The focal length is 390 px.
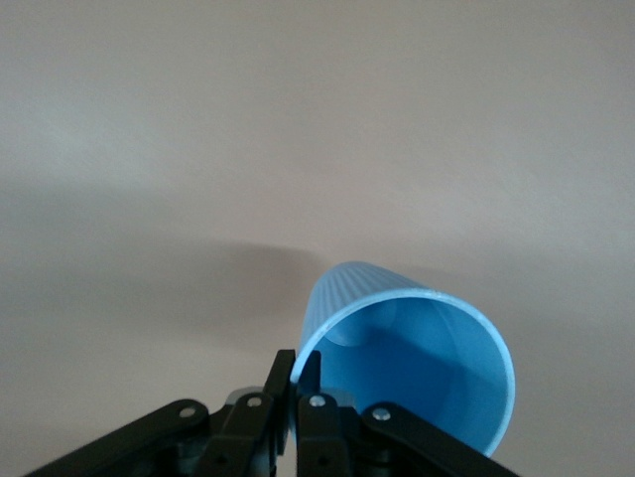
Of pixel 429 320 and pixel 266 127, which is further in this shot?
pixel 266 127

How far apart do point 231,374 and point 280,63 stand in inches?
9.70

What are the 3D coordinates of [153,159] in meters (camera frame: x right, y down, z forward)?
(-0.127, -0.063, 0.291)

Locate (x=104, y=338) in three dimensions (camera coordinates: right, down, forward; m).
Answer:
(-0.171, 0.076, 0.302)

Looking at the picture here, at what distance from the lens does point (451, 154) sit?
303 millimetres

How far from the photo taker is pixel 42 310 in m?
0.30

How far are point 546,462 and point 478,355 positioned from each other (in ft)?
0.86

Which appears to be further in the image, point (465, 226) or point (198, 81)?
point (465, 226)

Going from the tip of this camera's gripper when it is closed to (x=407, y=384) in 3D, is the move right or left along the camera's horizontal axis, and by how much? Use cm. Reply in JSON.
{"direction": "right", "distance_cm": 5.5}

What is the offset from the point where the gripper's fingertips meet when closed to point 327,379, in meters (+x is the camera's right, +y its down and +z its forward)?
(0.014, 0.013, 0.048)

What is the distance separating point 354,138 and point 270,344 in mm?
176

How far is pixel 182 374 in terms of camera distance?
1.012ft

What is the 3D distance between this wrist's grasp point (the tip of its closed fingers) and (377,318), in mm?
103

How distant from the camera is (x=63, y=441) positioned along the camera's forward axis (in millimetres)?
308

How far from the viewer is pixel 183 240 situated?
0.978 feet

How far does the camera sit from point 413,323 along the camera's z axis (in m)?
0.23

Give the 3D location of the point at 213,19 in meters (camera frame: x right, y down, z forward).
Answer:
(-0.079, -0.166, 0.284)

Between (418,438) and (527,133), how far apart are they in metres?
0.28

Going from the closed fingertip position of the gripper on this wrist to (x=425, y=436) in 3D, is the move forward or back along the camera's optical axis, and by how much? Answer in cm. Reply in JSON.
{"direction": "back", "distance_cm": 6.3}

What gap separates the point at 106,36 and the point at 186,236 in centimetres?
15.7

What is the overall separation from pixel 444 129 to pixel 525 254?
12.2 centimetres

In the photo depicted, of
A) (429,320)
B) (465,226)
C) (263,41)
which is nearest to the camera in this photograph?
(429,320)

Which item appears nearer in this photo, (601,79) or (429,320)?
(429,320)

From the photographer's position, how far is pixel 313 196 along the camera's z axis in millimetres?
300

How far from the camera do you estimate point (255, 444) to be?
0.308ft

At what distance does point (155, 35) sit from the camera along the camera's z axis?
28.3cm

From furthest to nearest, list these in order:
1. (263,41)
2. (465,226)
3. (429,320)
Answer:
(465,226) → (263,41) → (429,320)
